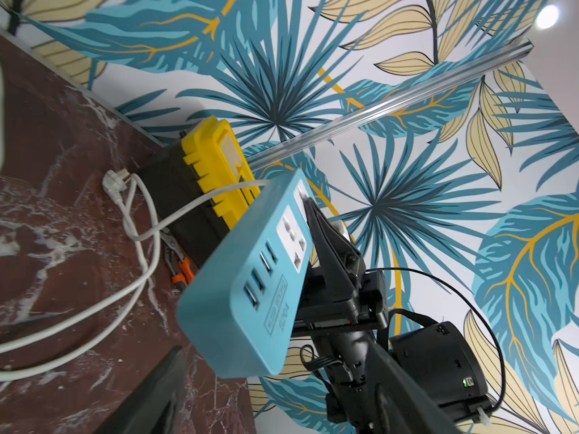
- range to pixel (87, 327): 296 mm
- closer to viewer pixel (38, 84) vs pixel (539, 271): pixel (38, 84)
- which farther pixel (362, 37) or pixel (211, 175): pixel (362, 37)
